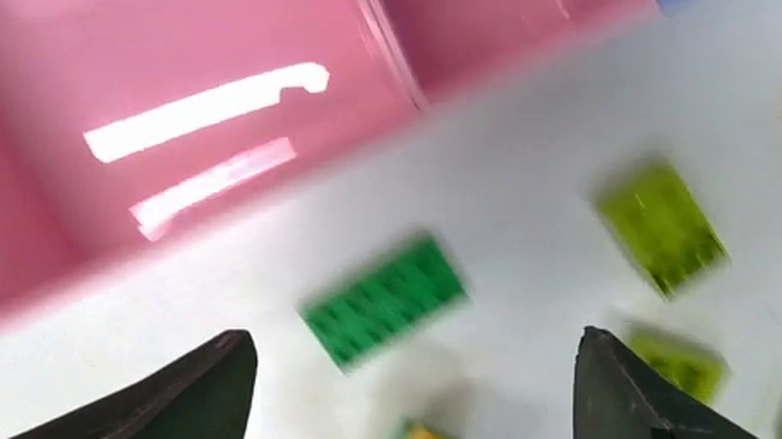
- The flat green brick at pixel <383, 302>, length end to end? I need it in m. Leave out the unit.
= 0.066
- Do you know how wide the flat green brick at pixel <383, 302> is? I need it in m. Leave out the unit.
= 0.032
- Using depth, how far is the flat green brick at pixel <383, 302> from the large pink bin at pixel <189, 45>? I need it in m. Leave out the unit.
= 0.125
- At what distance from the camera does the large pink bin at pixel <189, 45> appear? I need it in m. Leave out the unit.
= 0.252
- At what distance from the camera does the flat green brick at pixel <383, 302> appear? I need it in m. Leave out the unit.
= 0.283
